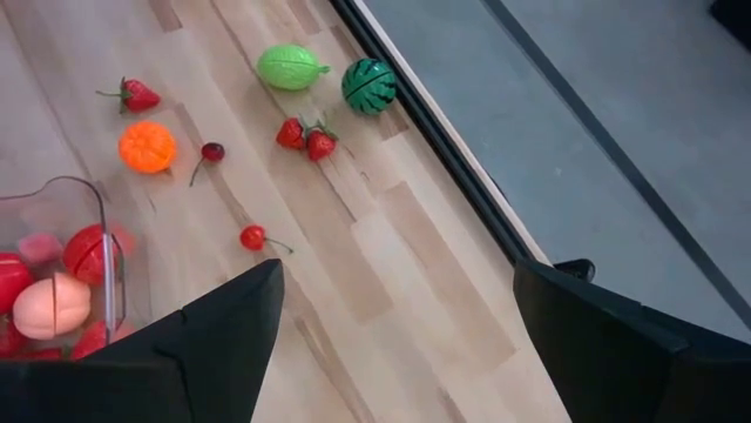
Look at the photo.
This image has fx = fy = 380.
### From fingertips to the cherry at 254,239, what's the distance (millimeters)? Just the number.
306

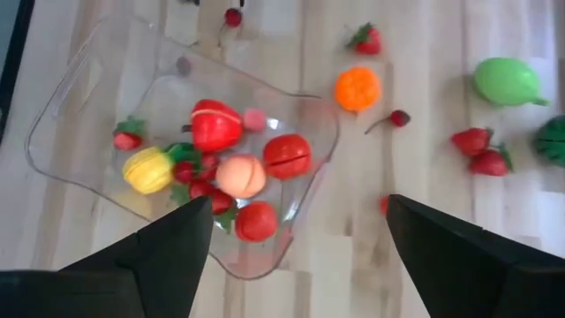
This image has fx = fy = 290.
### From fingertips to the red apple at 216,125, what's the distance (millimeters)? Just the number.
224

